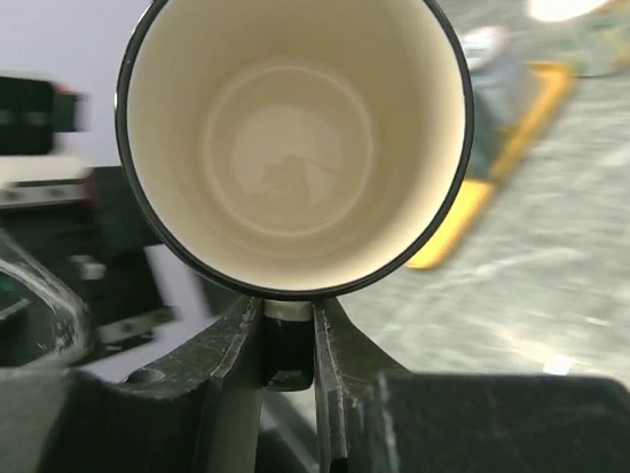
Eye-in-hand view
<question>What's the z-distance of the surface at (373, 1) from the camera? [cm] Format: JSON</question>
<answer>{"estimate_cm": 12.0}</answer>
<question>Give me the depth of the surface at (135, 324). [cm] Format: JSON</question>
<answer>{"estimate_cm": 23.1}</answer>
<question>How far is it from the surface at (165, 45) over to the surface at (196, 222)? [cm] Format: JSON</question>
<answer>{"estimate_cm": 4.8}</answer>
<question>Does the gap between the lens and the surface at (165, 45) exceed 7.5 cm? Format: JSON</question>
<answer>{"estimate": true}</answer>
